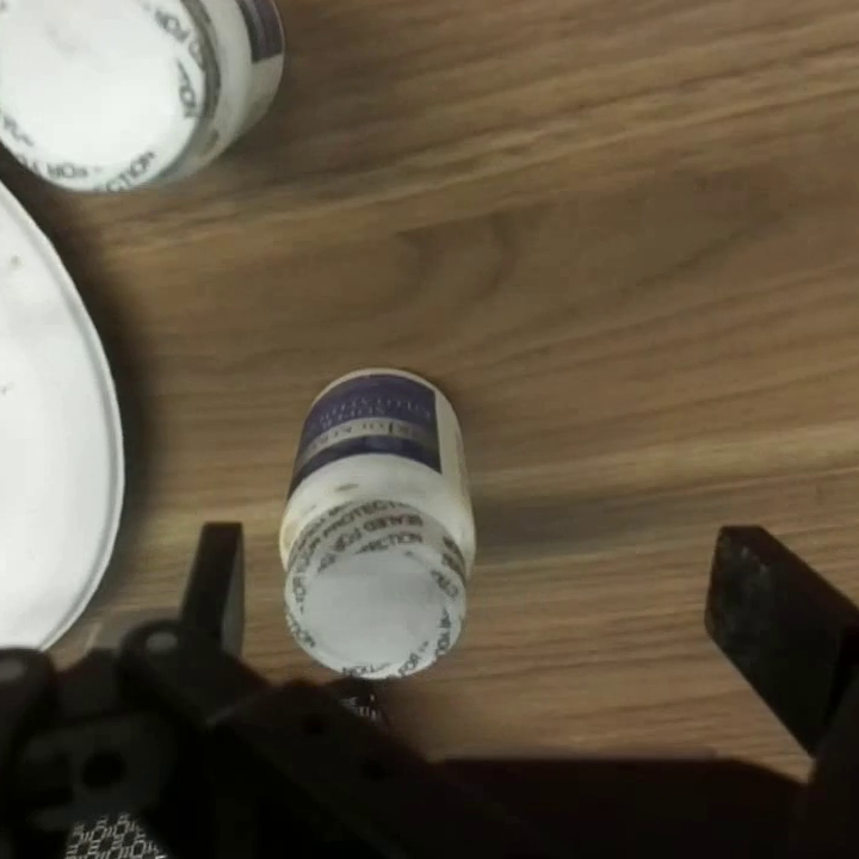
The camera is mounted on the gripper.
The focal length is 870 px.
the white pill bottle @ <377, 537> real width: 4.3 cm
